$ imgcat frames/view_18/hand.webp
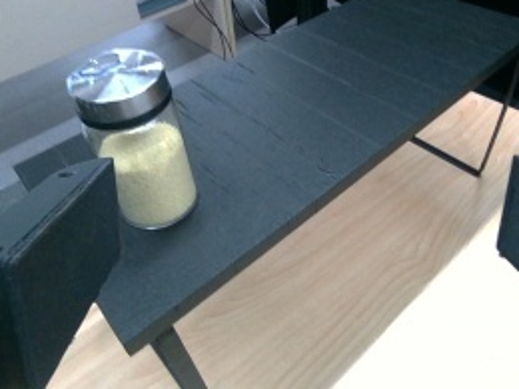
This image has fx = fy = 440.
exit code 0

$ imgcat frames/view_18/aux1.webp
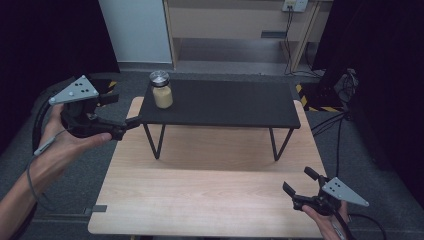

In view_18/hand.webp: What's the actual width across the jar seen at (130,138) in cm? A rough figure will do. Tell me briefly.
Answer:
The width across the jar seen at (130,138) works out to 4 centimetres.
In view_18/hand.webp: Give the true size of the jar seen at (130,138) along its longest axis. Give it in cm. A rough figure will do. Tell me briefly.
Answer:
Taking its longest dimension, the jar seen at (130,138) measures about 10 centimetres.
